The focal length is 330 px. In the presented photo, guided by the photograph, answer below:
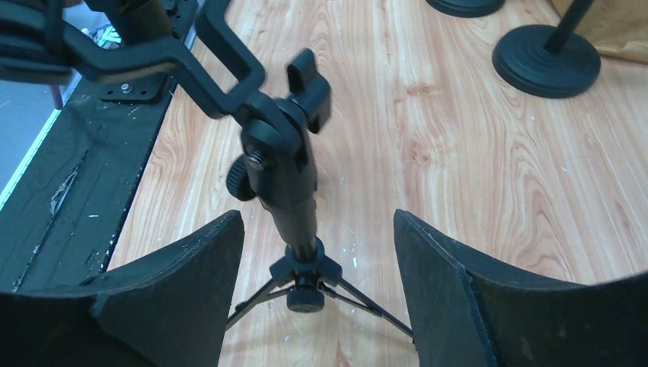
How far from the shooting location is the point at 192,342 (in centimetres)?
9.2

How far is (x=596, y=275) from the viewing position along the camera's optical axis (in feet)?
0.84

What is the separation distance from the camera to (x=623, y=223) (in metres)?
0.28

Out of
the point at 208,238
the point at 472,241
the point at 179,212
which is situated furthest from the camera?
the point at 179,212

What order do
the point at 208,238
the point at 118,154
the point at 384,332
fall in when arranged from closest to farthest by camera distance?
the point at 208,238
the point at 384,332
the point at 118,154

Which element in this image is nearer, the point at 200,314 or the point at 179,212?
the point at 200,314

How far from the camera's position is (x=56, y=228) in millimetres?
295

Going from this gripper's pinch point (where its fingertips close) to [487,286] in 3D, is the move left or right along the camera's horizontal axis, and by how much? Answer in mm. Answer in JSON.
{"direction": "right", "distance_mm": 41}

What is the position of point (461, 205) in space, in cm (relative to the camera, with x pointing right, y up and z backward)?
(12.6, -2.1, -29.2)

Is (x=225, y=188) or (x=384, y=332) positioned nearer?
(x=384, y=332)

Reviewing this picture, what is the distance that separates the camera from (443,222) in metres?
0.28

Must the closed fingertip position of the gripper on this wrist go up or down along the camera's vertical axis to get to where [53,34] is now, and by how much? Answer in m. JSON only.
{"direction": "up", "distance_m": 0.046}

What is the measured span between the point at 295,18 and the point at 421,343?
1.429 feet

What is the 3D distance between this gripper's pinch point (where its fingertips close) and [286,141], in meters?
0.06

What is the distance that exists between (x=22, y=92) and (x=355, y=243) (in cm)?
42.9

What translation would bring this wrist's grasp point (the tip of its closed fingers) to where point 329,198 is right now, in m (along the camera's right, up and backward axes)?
(0.014, 0.003, -0.153)

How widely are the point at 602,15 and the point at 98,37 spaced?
0.61 m

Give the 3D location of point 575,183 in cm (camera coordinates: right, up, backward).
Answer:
(23.4, -0.2, -29.8)

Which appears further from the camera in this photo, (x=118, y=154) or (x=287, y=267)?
(x=118, y=154)

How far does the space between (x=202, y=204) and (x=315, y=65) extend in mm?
235

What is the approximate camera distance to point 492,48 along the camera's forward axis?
0.39 meters

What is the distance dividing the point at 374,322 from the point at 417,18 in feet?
1.25

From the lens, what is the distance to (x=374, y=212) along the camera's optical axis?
0.961 feet

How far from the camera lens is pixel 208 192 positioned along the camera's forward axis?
0.31 metres

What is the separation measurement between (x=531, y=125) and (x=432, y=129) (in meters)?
0.10

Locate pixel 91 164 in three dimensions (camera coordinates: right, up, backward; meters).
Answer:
(-0.232, 0.017, -0.329)

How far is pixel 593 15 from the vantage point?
0.36 metres
